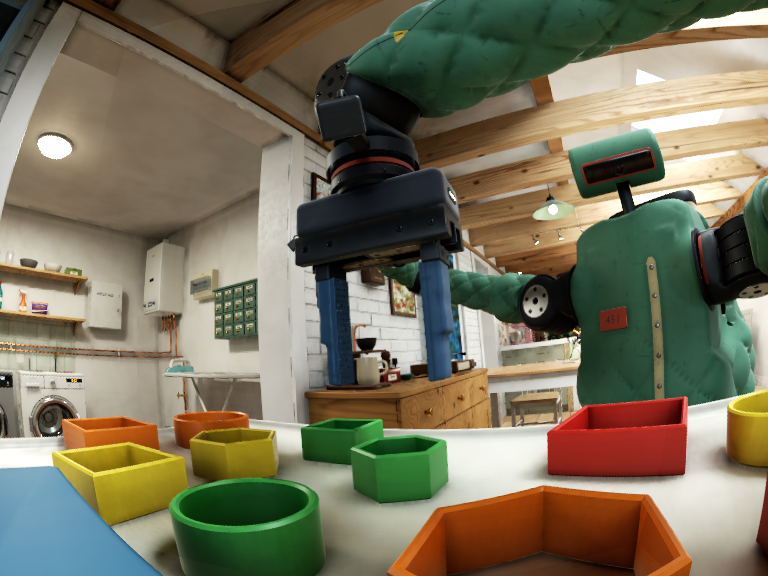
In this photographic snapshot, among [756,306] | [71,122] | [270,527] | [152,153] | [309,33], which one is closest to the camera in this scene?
[270,527]

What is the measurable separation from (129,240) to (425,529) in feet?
14.567

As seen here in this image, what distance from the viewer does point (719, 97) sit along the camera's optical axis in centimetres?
139.0

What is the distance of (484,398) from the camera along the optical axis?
2.260 meters

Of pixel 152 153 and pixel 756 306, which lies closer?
pixel 152 153

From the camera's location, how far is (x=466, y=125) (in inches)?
87.74

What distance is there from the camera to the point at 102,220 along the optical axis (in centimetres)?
304.0

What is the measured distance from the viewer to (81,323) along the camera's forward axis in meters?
2.861

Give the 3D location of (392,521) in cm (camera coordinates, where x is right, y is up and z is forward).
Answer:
(0.4, -10.3, 14.4)

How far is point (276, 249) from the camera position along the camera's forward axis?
5.379ft

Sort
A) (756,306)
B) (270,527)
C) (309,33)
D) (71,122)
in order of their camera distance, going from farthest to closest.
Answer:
(756,306)
(71,122)
(309,33)
(270,527)

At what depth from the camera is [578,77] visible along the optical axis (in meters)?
2.727

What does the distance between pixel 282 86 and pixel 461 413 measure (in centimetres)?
193.4

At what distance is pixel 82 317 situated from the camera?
2.880 metres

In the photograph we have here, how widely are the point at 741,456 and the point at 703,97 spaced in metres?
2.500

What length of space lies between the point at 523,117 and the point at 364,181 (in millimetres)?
2225

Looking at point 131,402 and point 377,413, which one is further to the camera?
point 131,402

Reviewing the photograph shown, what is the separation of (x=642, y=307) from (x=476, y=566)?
64.7 centimetres

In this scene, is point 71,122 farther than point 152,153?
No

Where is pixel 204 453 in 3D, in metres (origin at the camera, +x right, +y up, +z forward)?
(-0.113, -0.104, 0.202)

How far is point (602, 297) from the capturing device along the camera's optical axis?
0.661m

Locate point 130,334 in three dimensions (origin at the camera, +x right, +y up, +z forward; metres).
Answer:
(-2.694, -0.494, 3.346)

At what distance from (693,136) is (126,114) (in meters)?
3.881
